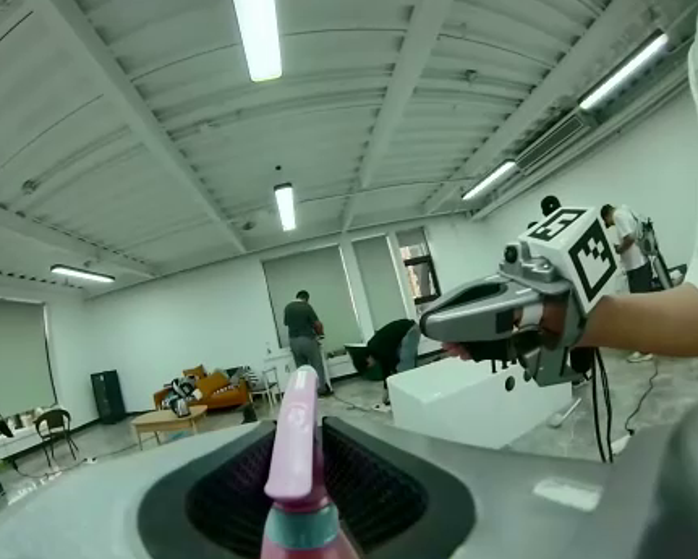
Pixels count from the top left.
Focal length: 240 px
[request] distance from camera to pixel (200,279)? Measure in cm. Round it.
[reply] roughly 410 cm
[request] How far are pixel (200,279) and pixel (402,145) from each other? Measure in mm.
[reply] roughly 4022 mm
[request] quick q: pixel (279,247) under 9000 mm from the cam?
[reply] yes
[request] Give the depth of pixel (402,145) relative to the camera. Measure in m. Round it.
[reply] roughly 2.80 m
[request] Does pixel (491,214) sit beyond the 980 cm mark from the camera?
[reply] no
